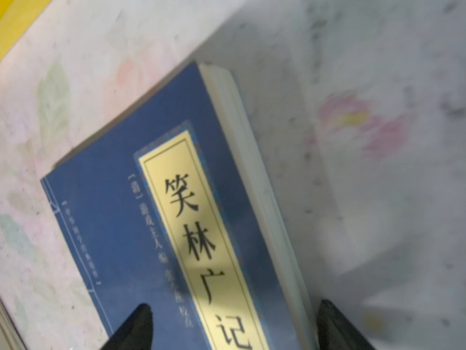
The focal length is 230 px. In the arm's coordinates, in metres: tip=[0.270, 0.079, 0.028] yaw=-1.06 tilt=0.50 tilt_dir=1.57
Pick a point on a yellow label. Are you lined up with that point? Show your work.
Yellow label: pixel (172, 168)
Spot straight below the gripper: (227, 314)
Error right in the image ≈ -0.019 m
Error up in the image ≈ 0.054 m
Image right, in the arm's axes = (cos(yaw), sin(yaw)) = (cos(-1.06), sin(-1.06)) = (0.489, -0.872)
Image up, in the arm's axes = (-sin(yaw), cos(yaw)) = (0.872, 0.489)
Move = error right · image right + error up · image up = -0.019 · (0.489, -0.872) + 0.054 · (0.872, 0.489) = (0.038, 0.043) m
Goal = tip + move = (0.270, 0.079) + (0.038, 0.043) = (0.308, 0.122) m
Distance to move = √(0.038² + 0.043²) = 0.057 m
Lined up (within 0.02 m)? 0.057 ≥ 0.02, so no
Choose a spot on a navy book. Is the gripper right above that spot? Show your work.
Navy book: pixel (149, 200)
Spot straight below the gripper: (227, 314)
Error right in the image ≈ -0.033 m
Error up in the image ≈ 0.041 m
Image right, in the arm's axes = (cos(yaw), sin(yaw)) = (cos(-1.06), sin(-1.06)) = (0.489, -0.872)
Image up, in the arm's axes = (-sin(yaw), cos(yaw)) = (0.872, 0.489)
Move = error right · image right + error up · image up = -0.033 · (0.489, -0.872) + 0.041 · (0.872, 0.489) = (0.020, 0.049) m
Goal = tip + move = (0.270, 0.079) + (0.020, 0.049) = (0.290, 0.128) m
Distance to move = √(0.020² + 0.049²) = 0.053 m
Lined up (within 0.02 m)? 0.053 ≥ 0.02, so no
